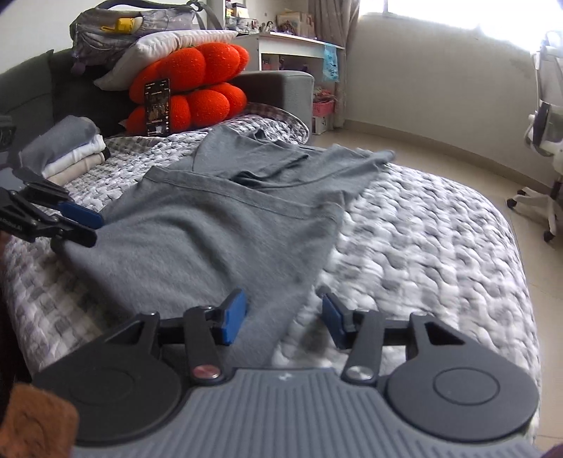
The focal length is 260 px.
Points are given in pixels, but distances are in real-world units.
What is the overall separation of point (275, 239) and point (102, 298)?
0.145 m

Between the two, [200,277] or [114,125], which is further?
[114,125]

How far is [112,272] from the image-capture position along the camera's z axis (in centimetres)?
16.6

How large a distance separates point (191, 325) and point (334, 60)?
1.980 metres

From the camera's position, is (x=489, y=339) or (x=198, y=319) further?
(x=489, y=339)

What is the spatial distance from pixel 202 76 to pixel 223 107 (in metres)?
0.107

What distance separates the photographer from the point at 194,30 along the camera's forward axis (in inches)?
22.67

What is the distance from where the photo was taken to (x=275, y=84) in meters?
0.687

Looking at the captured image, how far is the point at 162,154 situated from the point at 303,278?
1.209 feet

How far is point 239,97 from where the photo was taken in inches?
26.48

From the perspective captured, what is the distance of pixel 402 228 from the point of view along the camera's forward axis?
0.234 meters

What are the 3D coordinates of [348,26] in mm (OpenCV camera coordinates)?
(509, -1611, 1516)

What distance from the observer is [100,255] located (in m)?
0.184

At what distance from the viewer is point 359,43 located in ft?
5.373

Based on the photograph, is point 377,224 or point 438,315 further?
point 377,224

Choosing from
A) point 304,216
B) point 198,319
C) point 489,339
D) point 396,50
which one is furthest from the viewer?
point 396,50

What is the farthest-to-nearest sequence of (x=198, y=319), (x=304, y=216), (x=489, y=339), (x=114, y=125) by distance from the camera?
(x=114, y=125), (x=304, y=216), (x=489, y=339), (x=198, y=319)

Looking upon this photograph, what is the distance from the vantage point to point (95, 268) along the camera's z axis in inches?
6.56

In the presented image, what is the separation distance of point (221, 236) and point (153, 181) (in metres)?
0.147

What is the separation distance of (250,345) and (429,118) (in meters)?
2.148

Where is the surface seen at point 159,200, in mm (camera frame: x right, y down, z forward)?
(-130, -35, 252)

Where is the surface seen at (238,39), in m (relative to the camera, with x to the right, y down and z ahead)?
(-0.239, -1.018, 1.082)

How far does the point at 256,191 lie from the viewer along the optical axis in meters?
0.249
